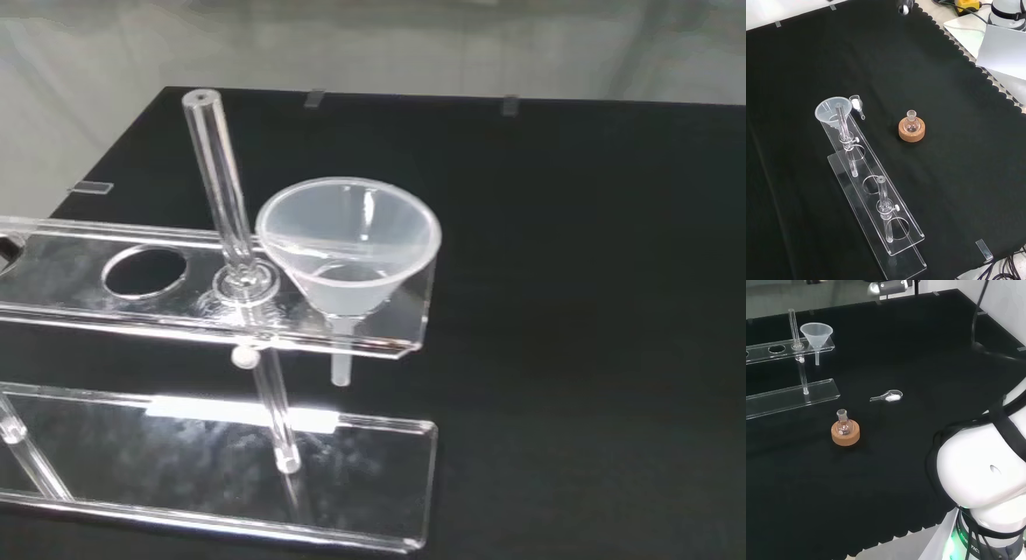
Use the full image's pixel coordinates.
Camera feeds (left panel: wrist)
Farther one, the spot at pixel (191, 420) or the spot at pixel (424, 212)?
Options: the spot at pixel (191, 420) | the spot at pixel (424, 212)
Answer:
the spot at pixel (191, 420)
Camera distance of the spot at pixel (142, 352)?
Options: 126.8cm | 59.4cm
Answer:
59.4cm
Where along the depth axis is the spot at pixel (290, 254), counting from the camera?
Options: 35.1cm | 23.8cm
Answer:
35.1cm
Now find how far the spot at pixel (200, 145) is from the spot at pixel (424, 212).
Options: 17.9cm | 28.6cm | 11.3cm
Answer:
11.3cm
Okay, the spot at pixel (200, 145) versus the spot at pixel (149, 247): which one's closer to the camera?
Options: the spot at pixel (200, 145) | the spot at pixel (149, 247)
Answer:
the spot at pixel (200, 145)
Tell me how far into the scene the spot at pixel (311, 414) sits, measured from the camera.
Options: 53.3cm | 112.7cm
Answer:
53.3cm
